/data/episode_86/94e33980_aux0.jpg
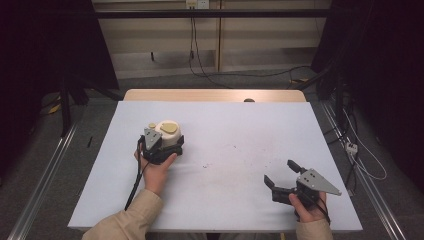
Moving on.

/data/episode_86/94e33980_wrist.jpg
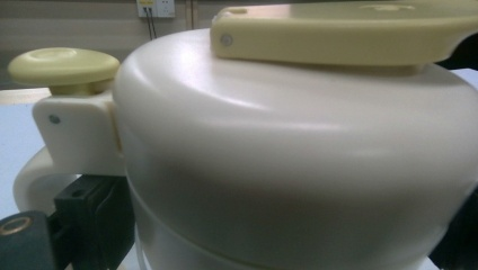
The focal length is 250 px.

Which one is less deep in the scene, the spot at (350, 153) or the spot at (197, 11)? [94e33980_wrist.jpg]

spot at (350, 153)

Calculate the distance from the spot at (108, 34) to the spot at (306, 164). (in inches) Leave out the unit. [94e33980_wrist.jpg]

52.9

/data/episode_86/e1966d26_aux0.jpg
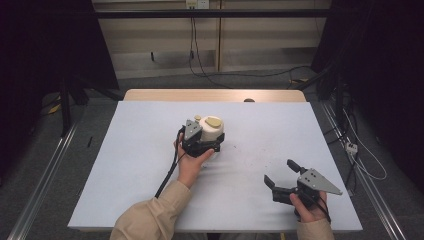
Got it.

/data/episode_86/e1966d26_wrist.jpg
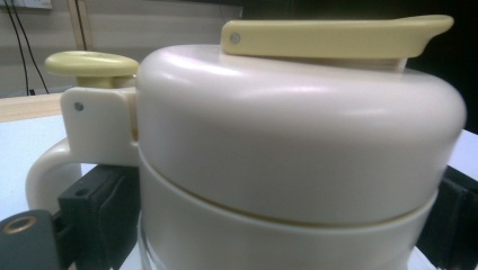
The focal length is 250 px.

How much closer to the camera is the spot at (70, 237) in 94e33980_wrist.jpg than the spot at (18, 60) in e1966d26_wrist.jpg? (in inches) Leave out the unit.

36.9

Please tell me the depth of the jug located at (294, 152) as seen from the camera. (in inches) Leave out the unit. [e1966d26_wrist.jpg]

1.6

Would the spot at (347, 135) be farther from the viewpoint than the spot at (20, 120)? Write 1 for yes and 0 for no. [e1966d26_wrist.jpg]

0

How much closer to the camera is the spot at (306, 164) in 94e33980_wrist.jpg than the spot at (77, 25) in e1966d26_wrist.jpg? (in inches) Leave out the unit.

40.7

